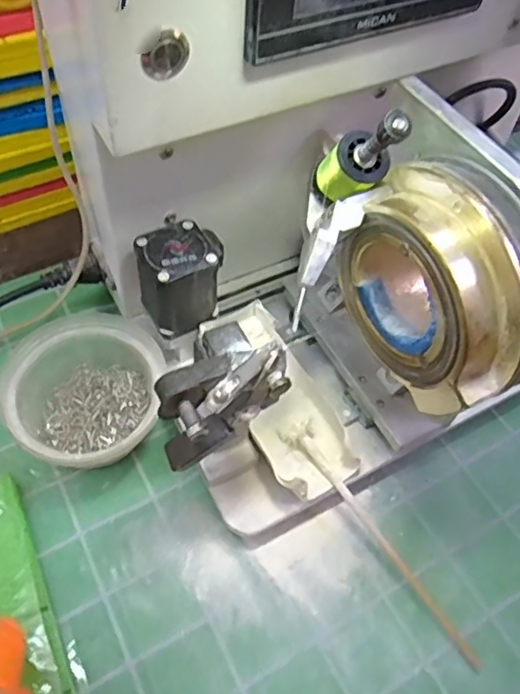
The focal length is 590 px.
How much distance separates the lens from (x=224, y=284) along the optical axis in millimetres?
457

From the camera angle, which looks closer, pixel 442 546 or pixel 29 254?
pixel 442 546

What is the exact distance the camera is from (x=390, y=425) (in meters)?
0.375

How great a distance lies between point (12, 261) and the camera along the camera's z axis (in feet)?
1.565

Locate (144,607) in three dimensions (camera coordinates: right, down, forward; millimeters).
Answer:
(-65, 145, 344)

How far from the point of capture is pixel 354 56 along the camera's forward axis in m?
0.292

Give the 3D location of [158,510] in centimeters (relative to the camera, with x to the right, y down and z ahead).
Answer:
(-6.3, 10.0, 37.5)

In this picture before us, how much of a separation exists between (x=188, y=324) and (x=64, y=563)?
0.157 meters

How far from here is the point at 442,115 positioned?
11.01 inches

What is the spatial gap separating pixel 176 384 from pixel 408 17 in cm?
21.2

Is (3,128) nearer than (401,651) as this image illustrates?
No

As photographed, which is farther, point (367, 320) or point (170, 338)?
point (170, 338)

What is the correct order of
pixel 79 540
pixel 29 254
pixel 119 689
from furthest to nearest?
pixel 29 254, pixel 79 540, pixel 119 689

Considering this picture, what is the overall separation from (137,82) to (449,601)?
1.067 feet

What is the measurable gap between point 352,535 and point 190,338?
0.519 feet

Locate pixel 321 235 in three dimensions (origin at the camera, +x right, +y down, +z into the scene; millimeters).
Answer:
(29, -53, 278)

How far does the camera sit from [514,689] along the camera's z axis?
33.8 centimetres

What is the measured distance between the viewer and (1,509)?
1.162 feet

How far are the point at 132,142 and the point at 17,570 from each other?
0.240 m

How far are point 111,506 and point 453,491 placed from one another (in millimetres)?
218

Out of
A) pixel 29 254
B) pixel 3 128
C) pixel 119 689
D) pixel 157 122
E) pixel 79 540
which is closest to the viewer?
pixel 157 122

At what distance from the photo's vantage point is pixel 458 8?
0.296 meters

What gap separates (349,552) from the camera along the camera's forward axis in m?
0.370
